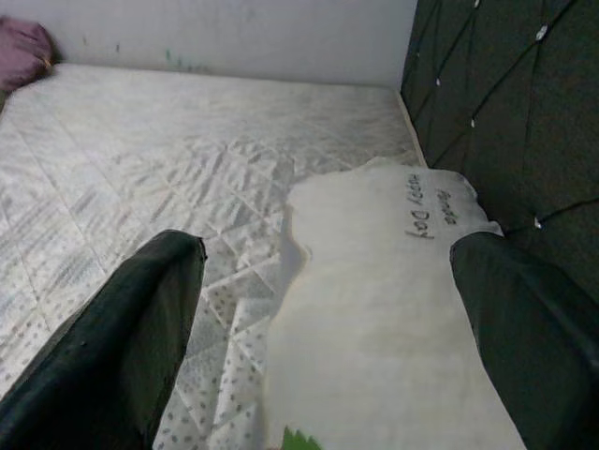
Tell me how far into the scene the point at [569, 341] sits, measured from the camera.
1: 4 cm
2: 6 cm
2
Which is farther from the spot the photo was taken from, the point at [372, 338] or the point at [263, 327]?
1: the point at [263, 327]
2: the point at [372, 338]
1
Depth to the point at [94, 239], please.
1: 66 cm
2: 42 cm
1
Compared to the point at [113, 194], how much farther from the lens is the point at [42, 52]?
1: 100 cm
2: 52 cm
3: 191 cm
2
